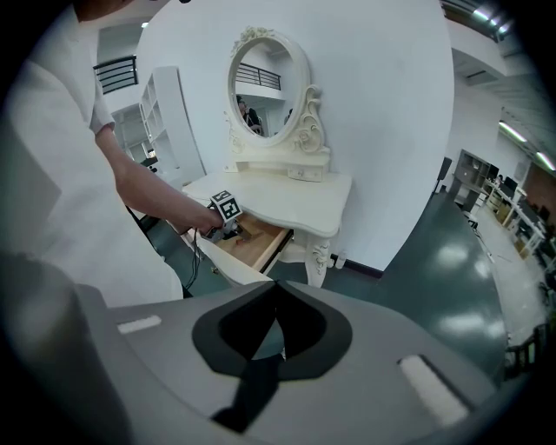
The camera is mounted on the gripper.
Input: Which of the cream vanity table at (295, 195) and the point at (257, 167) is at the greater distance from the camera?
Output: The point at (257, 167)
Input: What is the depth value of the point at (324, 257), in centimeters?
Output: Approximately 44.0 cm
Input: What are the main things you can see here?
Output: Vanity table, mirror, open drawer, person, shelves, gripper
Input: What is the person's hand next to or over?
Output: The person's hand is over the open drawer.
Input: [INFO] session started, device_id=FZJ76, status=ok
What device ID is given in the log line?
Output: FZJ76
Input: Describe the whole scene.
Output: A person in a white top stands at the left and reaches toward the open drawer of a cream dressing table against a white wall. A black and white patterned cube is by their hand. Part of the gripper fills the bottom of the view, and a room with a dark, shiny floor stretches away on the right.
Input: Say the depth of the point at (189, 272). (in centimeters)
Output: Approximately 114.0 cm
